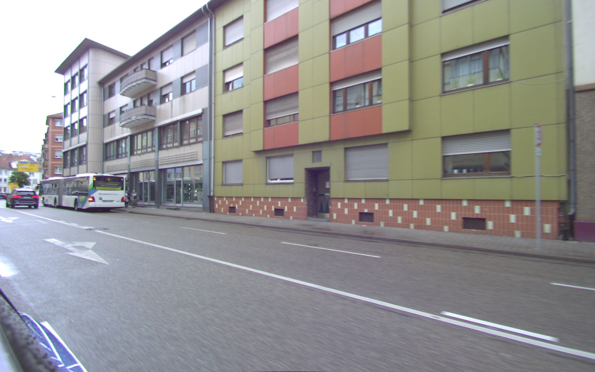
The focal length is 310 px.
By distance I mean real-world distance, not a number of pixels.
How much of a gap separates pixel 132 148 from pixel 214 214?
15376 millimetres

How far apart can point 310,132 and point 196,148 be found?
10758 millimetres

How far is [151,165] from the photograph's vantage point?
89.9ft

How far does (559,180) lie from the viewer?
921 centimetres

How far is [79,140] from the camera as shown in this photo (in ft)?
124

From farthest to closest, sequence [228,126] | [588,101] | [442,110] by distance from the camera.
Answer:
1. [228,126]
2. [442,110]
3. [588,101]

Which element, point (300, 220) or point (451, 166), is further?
point (300, 220)

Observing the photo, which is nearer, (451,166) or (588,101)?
(588,101)

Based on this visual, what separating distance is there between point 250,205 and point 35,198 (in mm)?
21010

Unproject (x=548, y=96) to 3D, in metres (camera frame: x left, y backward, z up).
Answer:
(-7.81, -9.43, 2.63)

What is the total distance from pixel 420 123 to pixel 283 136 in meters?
7.00

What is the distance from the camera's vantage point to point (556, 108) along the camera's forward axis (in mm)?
9274

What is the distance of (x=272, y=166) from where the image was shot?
57.3ft

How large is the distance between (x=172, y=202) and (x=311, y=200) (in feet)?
47.4

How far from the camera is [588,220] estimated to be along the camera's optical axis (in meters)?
8.82

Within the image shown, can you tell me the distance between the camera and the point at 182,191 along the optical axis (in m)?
28.4

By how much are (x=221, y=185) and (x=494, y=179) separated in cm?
1522

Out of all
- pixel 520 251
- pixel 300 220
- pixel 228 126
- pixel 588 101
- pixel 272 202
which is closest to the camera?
pixel 520 251

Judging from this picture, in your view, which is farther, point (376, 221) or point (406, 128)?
point (376, 221)

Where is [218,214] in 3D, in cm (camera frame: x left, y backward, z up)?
(497, -2060, -188)

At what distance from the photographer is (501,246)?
832 cm

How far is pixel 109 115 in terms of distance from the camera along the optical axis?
114 feet

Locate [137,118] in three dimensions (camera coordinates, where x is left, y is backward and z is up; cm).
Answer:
(1344, -2669, 553)
